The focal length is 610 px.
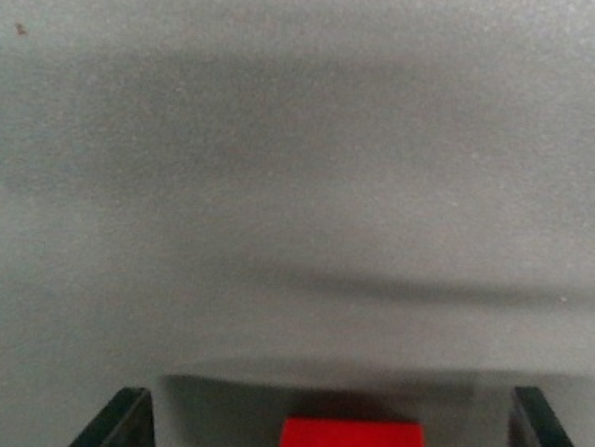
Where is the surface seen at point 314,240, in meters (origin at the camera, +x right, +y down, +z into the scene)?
(0.004, 0.004, 0.141)

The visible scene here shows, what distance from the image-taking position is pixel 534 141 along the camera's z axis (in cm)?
12.8

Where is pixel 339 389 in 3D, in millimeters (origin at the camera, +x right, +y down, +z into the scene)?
(11, 42, 154)

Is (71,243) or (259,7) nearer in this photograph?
(259,7)

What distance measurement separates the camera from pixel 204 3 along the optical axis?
0.126m

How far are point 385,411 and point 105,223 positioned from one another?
0.270 feet

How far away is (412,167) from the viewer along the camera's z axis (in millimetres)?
133

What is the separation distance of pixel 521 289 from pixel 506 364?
0.021 meters

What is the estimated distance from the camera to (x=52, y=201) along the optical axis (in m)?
0.144

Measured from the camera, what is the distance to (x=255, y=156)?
13.6 cm

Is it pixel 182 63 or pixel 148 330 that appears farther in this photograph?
pixel 148 330

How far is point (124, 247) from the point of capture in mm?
146

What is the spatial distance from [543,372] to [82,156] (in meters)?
0.121

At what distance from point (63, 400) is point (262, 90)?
0.095 m

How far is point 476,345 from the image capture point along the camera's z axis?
0.146 metres

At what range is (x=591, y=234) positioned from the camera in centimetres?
13.4

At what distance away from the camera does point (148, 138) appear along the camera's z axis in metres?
0.137

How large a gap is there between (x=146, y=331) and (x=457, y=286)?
76 millimetres

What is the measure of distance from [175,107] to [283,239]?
0.038m

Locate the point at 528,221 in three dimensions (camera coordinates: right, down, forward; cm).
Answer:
(5.3, 0.0, 13.4)

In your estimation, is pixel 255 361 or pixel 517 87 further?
pixel 255 361
